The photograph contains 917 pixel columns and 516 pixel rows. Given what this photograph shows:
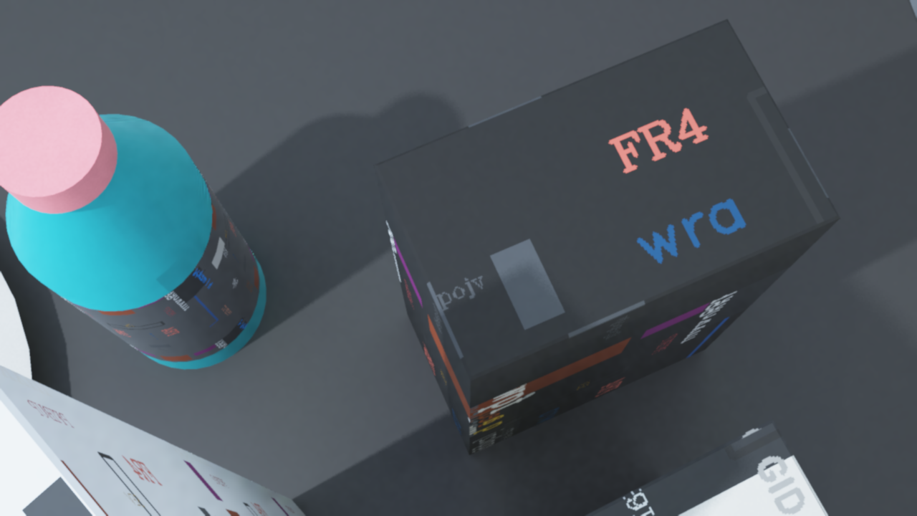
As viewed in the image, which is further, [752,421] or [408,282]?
[752,421]

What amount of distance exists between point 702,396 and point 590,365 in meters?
0.112

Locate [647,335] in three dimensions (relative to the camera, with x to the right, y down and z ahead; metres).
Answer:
(0.054, 0.022, 0.320)

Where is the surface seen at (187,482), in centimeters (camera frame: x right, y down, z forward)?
(-5.4, 4.5, 22.1)

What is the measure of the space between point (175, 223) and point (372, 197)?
5.38 inches

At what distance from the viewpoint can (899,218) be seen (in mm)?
441

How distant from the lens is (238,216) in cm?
44.4

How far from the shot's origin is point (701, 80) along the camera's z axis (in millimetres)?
281

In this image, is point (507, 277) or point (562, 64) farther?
point (562, 64)

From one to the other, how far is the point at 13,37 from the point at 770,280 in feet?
1.075

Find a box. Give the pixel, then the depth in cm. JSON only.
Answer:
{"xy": [597, 231], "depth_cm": 27.0}

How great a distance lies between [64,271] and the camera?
31.2cm

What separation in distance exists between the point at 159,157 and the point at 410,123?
0.155m

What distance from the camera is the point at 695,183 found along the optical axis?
27.3 cm

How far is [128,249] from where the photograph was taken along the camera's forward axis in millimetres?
309

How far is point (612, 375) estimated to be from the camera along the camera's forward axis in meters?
0.376

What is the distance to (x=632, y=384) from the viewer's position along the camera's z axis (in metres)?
0.424

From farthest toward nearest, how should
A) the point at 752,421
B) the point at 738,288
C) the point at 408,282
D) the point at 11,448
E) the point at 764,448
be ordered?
the point at 752,421
the point at 408,282
the point at 738,288
the point at 764,448
the point at 11,448
